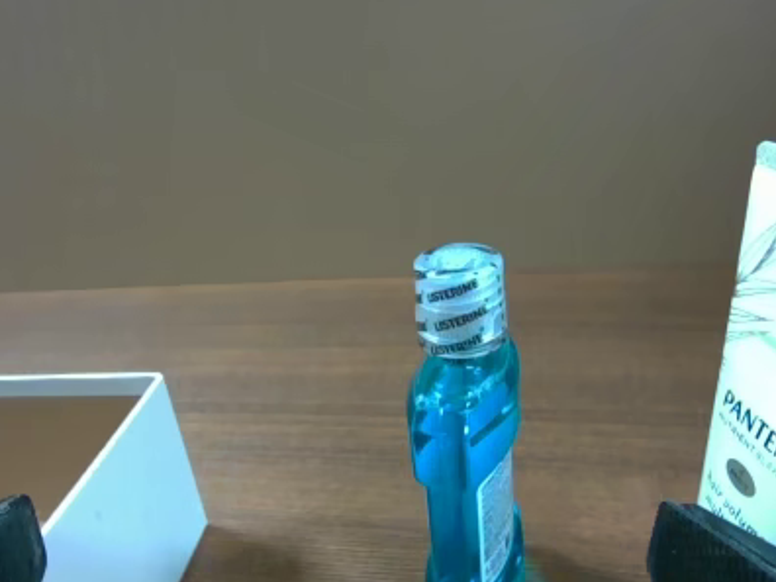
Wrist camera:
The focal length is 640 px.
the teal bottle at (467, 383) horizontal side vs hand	Right.
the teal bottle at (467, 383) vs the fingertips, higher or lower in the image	Higher.
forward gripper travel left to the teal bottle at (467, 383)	114 millimeters.
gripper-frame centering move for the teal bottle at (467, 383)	35 millimeters right; 47 millimeters down.
